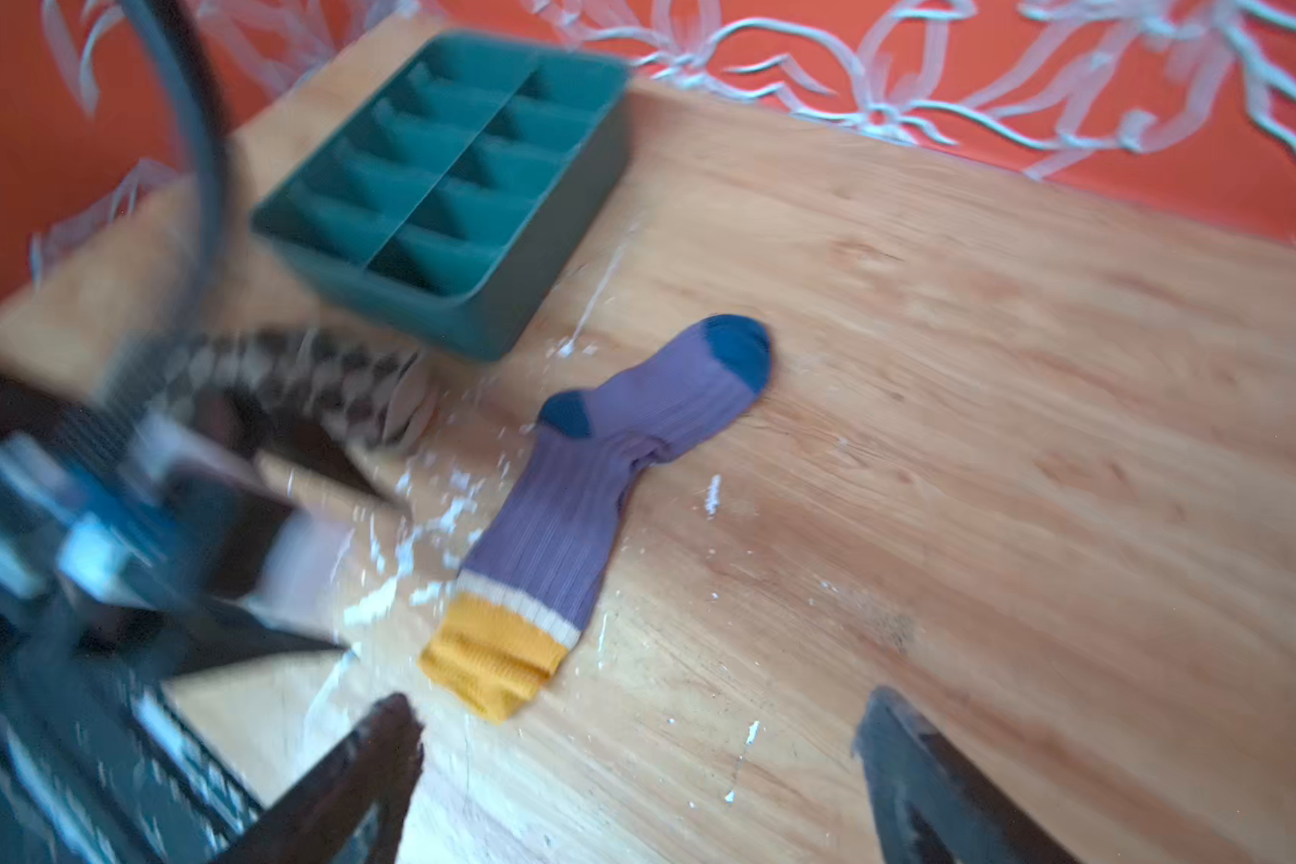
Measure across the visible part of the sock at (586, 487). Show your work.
True size ≈ 31.1 cm
Edge pixels: (441, 684), (712, 317)
Size in the image = √((712 - 441)² + (684 - 317)²) = 456 px
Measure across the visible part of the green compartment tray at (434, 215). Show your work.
True size ≈ 24.9 cm
Edge pixels: (358, 109), (577, 244)
Size in the image = √((577 - 358)² + (244 - 109)²) = 257 px
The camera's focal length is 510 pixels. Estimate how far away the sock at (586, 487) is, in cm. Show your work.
Distance = focal length · true size / size in the image = 510 · 31.1 / 456 = 34.8 cm
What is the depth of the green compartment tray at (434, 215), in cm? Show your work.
Distance = focal length · true size / size in the image = 510 · 24.9 / 257 = 49.4 cm
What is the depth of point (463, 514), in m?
0.375
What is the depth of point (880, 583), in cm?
32.5
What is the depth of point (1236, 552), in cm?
31.4
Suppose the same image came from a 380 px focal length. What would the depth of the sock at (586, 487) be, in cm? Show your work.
Distance = focal length · true size / size in the image = 380 · 31.1 / 456 = 25.9 cm
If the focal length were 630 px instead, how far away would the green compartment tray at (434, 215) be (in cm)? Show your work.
Distance = focal length · true size / size in the image = 630 · 24.9 / 257 = 61.0 cm
